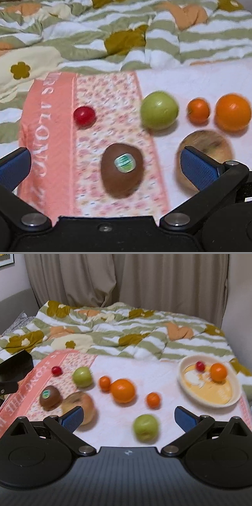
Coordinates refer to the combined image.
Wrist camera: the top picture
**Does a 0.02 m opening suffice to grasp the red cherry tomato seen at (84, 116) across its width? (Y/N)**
N

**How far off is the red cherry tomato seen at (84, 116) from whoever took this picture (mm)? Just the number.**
355

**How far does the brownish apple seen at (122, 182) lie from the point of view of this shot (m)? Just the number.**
0.264

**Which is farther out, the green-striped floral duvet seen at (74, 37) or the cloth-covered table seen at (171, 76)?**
green-striped floral duvet

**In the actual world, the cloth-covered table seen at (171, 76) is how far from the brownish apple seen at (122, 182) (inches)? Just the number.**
9.6

